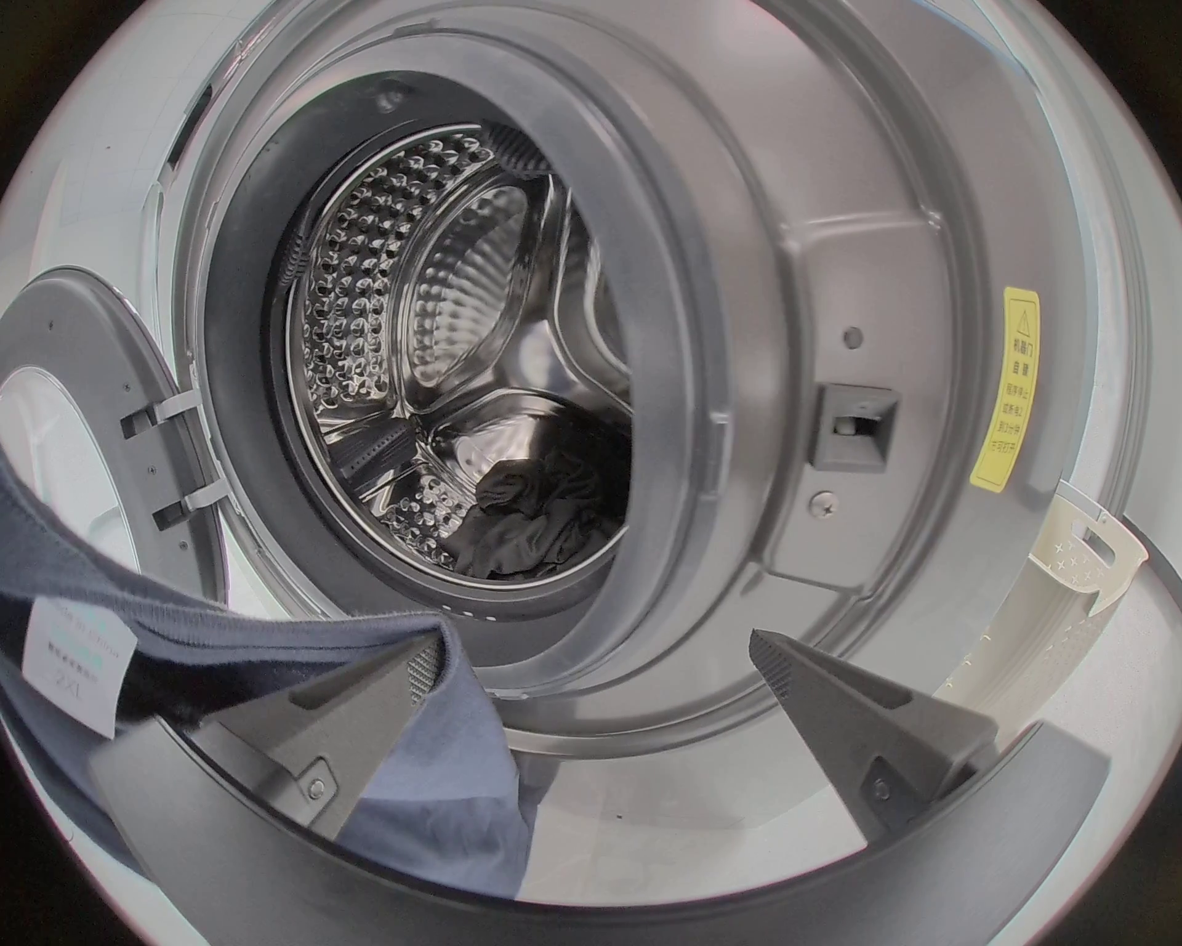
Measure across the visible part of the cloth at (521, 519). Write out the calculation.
True size ≈ 18.9 cm
Edges: (447, 551), (603, 485)
Apparent size = sqrt((603 - 447)^2 + (551 - 485)^2) = 169 px
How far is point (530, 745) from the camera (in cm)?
17.3
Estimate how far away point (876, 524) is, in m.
0.069
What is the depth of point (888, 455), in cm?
6.2
